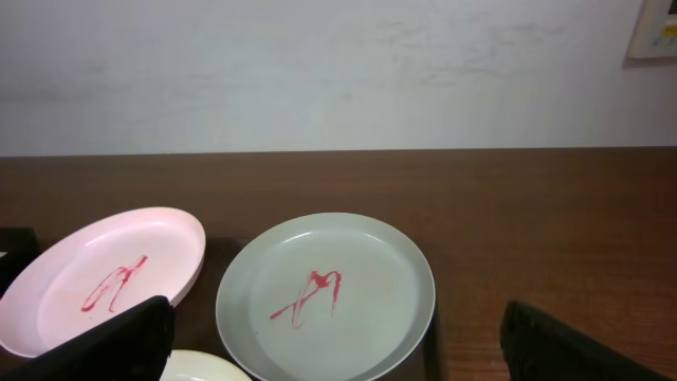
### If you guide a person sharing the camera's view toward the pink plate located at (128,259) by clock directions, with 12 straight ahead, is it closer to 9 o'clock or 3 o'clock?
9 o'clock

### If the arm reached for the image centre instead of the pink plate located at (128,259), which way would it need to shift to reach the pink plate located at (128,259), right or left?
left

